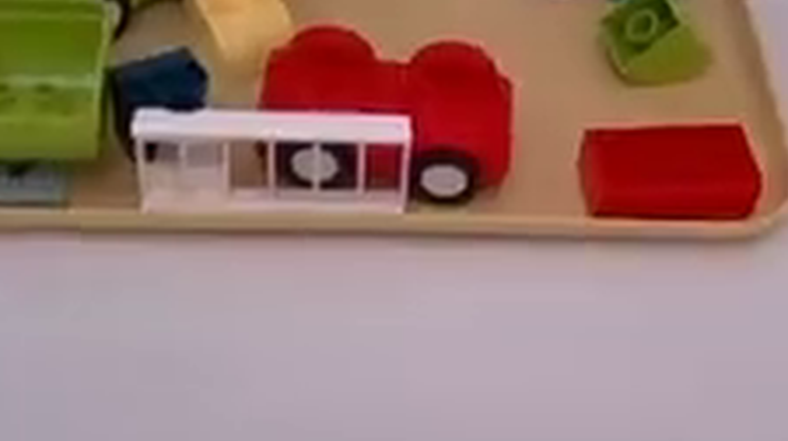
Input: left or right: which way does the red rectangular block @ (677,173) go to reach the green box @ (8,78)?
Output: Left
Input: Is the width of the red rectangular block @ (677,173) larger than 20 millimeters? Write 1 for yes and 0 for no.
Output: 1
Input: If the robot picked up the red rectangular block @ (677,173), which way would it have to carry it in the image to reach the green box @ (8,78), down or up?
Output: Up
